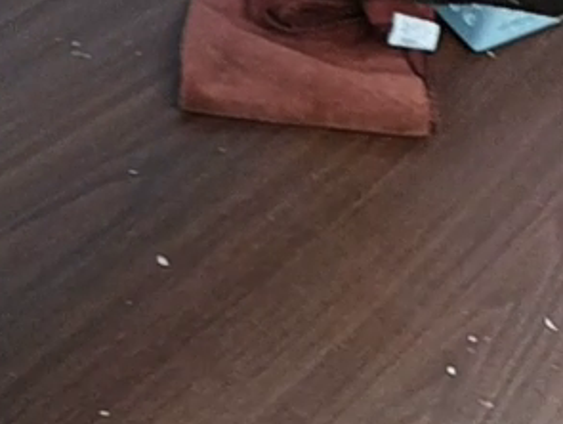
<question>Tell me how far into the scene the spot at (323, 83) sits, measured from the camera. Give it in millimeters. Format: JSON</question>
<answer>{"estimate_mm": 350}</answer>
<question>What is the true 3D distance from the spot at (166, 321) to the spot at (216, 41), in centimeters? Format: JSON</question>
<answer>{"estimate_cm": 15.8}</answer>
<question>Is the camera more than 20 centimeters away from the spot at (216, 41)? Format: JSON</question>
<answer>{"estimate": true}</answer>
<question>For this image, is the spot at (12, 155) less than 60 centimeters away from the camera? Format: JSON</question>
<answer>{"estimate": true}</answer>
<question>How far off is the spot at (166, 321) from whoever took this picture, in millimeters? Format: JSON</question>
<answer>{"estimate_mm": 296}</answer>
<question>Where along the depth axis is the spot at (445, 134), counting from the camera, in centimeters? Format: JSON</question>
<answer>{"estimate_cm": 37.8}</answer>
